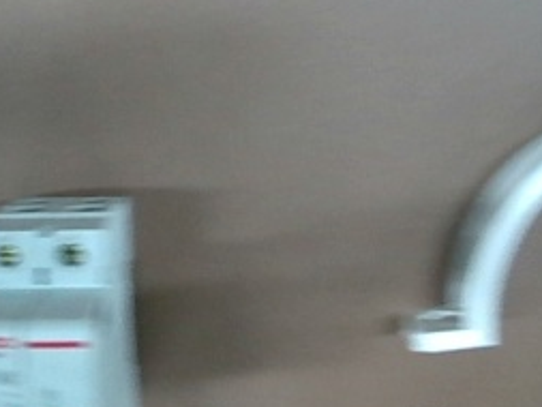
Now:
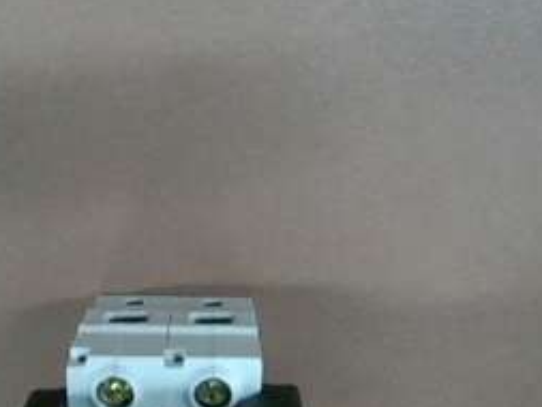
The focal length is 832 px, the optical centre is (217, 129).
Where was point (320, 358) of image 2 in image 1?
[160, 267]
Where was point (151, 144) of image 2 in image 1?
[31, 115]
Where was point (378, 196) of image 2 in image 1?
[195, 149]
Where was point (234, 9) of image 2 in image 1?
[86, 16]
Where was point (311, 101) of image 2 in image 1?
[144, 82]
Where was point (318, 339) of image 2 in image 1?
[158, 253]
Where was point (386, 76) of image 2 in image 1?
[197, 62]
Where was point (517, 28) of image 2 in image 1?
[291, 26]
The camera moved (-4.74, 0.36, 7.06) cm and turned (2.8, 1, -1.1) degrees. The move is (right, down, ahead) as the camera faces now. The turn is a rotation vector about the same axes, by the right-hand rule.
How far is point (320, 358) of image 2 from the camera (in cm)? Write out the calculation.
Same point in image 1: (160, 267)
Lens distortion: small
Without the rotation = (160, 267) rotated by (-2.8, -1, 1.1) degrees = (142, 308)
Parallax in x = 142 - 320 = -178 px
Pixels from centre = 142 - 217 = -75 px
Depth = (focal length * move right - pixels from centre * move ahead) / parallax = (832 * (-4.74) - (-75) * 7.06) / (-178) = (-3943.68 - (-529.5)) / (-178) = -3414.18 / (-178) = 19.2 cm
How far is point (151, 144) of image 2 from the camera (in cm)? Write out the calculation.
Same point in image 1: (31, 115)
Lens distortion: small
Without the rotation = (31, 115) rotated by (-2.8, -1, 1.1) degrees = (16, 152)
Parallax in x = 16 - 151 = -135 px
Pixels from centre = 16 - 217 = -201 px
Depth = (focal length * move right - pixels from centre * move ahead) / parallax = (832 * (-4.74) - (-201) * 7.06) / (-135) = (-3943.68 - (-1419.06)) / (-135) = -2524.62 / (-135) = 18.7 cm
